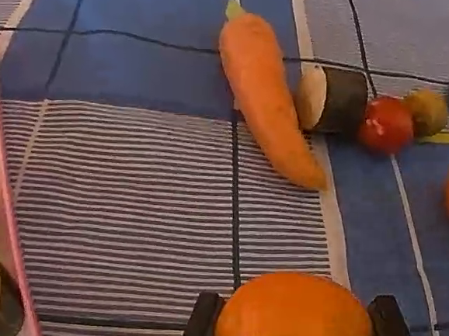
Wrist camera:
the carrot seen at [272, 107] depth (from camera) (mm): 213
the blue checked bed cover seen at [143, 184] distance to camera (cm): 19
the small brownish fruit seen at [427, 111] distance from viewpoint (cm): 24
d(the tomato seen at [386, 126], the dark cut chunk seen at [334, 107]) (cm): 3
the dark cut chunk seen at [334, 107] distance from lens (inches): 9
